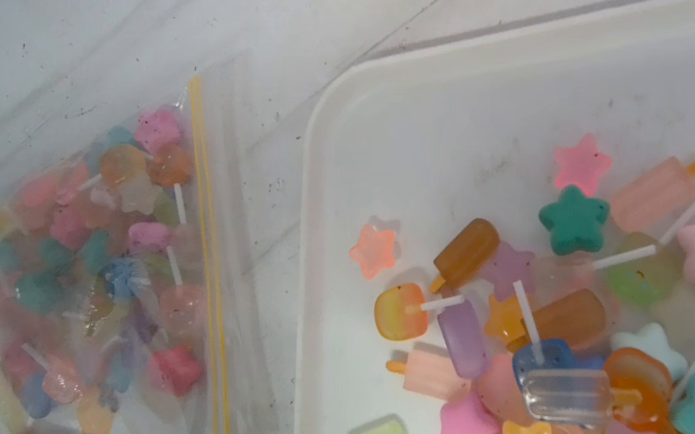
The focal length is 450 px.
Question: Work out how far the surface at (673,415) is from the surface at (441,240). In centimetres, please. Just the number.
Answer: 10.1

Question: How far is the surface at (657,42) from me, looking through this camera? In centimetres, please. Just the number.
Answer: 14.7

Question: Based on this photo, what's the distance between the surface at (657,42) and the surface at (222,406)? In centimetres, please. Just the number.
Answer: 24.2

